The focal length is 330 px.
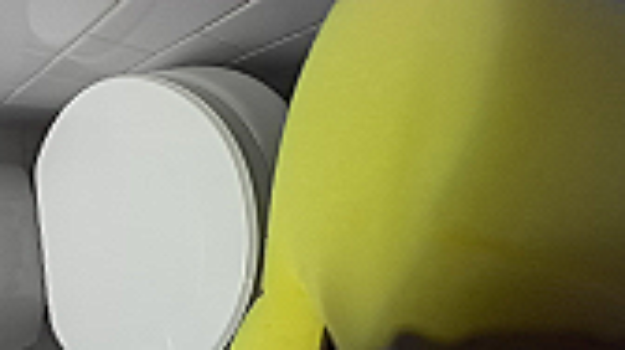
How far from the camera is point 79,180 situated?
43.1cm

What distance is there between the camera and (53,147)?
1.516ft

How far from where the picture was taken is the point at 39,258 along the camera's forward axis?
1.907 feet

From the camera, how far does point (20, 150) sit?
0.723 meters

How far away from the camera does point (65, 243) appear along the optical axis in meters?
0.462

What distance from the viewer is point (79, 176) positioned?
16.94 inches

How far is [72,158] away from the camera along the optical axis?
1.428 feet
